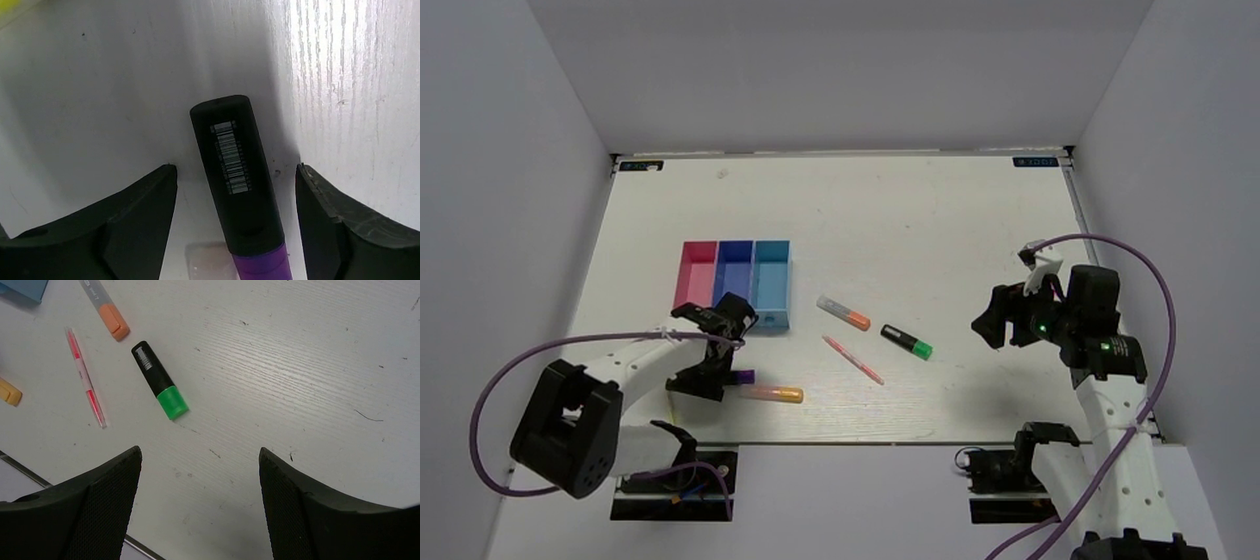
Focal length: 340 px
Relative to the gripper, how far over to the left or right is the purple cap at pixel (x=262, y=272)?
1.4 cm to the right

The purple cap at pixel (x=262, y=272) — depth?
roughly 15.6 cm

